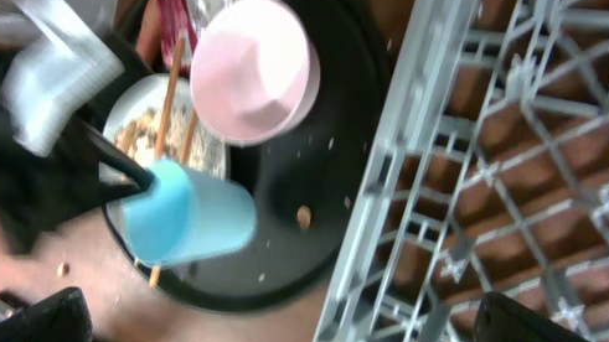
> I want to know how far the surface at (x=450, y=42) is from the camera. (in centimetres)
26.5
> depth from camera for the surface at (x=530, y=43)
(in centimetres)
27.3
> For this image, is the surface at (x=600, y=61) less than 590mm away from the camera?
yep
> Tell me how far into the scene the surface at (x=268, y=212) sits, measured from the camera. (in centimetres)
37.7
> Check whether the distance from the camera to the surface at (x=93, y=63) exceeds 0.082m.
yep
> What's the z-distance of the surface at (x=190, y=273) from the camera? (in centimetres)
42.1
